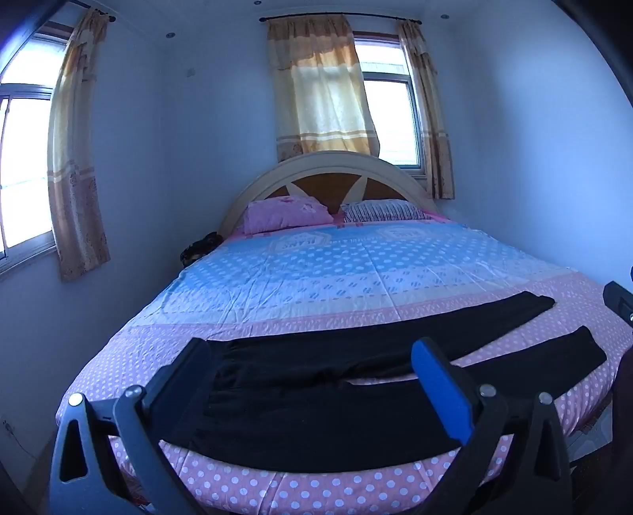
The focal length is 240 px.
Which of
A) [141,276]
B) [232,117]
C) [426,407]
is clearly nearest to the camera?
[426,407]

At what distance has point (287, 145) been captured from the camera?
186.5 centimetres

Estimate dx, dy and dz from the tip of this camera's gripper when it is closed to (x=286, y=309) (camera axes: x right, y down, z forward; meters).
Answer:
(-0.056, 0.061, 0.454)

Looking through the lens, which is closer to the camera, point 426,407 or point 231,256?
point 426,407

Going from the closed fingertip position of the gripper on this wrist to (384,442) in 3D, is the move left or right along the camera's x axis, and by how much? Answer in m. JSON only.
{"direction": "right", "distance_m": 0.092}

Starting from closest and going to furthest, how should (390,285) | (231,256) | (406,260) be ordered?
1. (390,285)
2. (406,260)
3. (231,256)

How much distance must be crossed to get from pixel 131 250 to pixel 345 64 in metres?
2.38

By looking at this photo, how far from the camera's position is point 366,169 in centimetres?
187.7

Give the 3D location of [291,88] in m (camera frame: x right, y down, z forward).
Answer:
(-0.159, -1.580, 1.683)

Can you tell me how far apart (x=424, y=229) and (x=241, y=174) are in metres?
1.59

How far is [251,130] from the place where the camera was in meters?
1.87

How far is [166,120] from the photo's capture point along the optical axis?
69.74 inches

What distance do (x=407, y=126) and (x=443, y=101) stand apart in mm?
500

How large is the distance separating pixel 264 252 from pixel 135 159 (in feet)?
4.95

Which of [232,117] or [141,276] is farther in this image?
[232,117]

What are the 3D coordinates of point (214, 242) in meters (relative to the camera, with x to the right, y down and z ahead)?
(-0.770, -0.225, 1.849)

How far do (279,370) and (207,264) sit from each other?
0.78 metres

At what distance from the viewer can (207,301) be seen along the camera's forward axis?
0.66 meters

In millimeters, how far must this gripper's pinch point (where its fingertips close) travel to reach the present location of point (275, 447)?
220

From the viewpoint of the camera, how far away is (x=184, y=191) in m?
2.03

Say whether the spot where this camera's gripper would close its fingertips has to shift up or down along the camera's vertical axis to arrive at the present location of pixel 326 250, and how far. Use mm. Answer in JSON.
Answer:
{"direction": "up", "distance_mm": 120}

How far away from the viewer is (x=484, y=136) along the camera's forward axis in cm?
167.0

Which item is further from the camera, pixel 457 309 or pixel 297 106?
pixel 297 106

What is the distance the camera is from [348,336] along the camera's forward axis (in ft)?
1.51

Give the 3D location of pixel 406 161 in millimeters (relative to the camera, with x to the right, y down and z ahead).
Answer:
(914, -1024, 2006)

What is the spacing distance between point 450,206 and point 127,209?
9.157 ft

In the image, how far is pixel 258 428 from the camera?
0.892 feet
